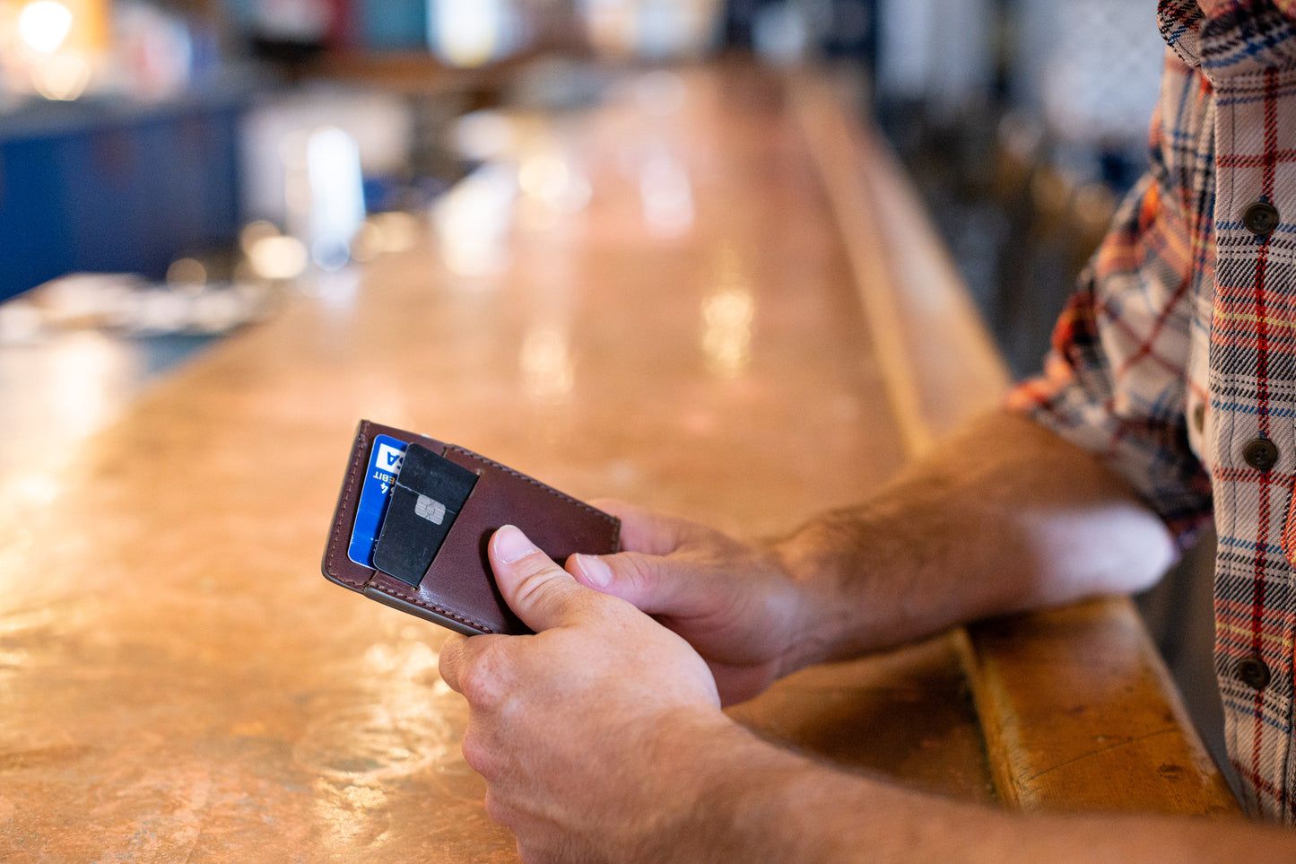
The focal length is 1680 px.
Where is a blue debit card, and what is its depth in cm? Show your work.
Location: (375, 497)
Edges: (357, 563), (390, 436)
Apparent size = sqrt((390 - 357)**2 + (563 - 436)**2) = 131 px
Physical size ~ 4.8 cm
Depth = focal length * physical size / apparent size = 1680 * 4.8 / 131 = 61.6 cm
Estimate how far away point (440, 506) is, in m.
0.62
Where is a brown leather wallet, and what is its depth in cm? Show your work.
Location: (465, 535)
Edges: (331, 535), (618, 535)
Apparent size = 618 - 331 = 287 px
Physical size ~ 10.5 cm
Depth = focal length * physical size / apparent size = 1680 * 10.5 / 287 = 61.5 cm
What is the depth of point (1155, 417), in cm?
75.9
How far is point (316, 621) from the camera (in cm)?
78.2
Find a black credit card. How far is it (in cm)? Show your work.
Location: (420, 512)
Edges: (395, 576), (443, 457)
Apparent size = sqrt((443 - 395)**2 + (576 - 457)**2) = 128 px
Physical size ~ 4.7 cm
Depth = focal length * physical size / apparent size = 1680 * 4.7 / 128 = 61.7 cm
